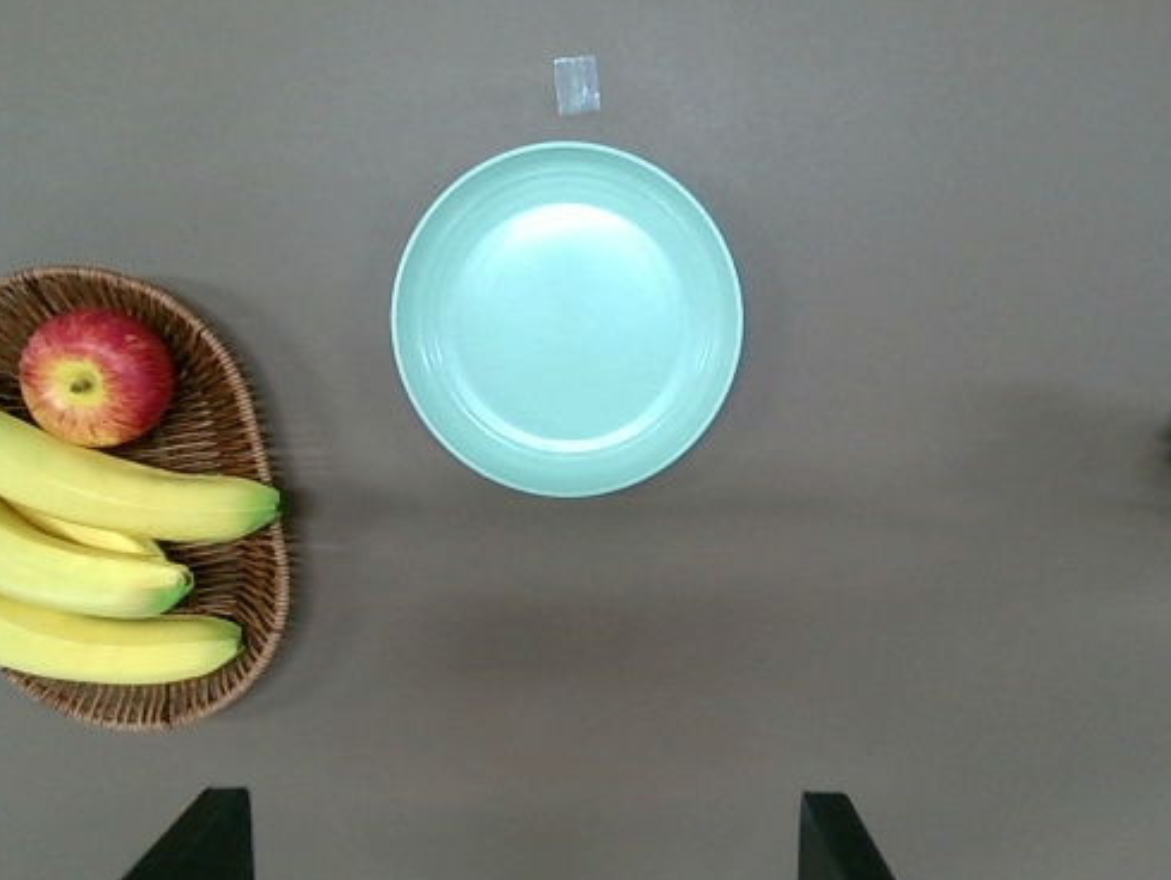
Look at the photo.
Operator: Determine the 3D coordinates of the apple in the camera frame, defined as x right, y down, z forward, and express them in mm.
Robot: (-263, -49, 490)
